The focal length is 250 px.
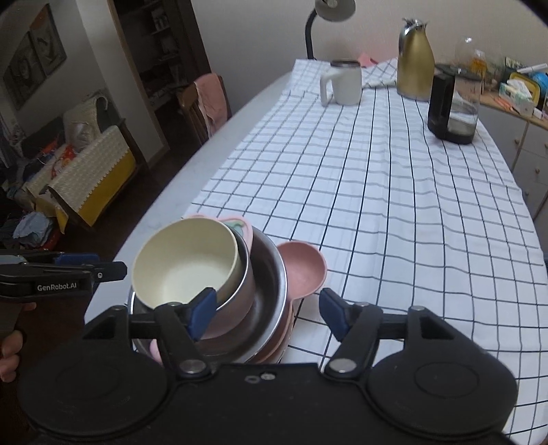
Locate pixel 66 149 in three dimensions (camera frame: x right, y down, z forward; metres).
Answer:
(-1.843, -0.756, 1.670)

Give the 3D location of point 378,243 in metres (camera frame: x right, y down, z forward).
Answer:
(0.156, 0.016, 0.343)

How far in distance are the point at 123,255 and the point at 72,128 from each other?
6.704 feet

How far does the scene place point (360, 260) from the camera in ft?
1.095

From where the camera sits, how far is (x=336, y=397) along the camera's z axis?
0.151 feet

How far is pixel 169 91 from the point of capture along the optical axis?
303.6cm

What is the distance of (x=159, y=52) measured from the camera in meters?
2.679

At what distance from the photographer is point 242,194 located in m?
0.469

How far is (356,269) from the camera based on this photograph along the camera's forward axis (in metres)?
0.326

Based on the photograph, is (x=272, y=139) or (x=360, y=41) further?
(x=360, y=41)

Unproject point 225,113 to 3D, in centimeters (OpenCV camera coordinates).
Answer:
(-24.1, -64.7, 126.0)

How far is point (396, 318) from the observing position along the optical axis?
8.4cm

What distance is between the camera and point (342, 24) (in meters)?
0.830

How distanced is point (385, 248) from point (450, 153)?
1.112 ft

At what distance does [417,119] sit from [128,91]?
7.090ft

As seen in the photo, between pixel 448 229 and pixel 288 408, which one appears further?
pixel 448 229

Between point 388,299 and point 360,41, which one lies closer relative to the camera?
point 388,299

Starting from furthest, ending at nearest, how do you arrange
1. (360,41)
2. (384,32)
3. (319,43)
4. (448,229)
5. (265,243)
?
1. (319,43)
2. (360,41)
3. (384,32)
4. (448,229)
5. (265,243)

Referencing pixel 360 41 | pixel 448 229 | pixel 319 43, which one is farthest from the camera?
pixel 319 43

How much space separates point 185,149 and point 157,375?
8.081 feet

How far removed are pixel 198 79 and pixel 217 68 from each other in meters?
0.189

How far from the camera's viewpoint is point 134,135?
189.1cm

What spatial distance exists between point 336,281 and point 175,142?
2.498 m
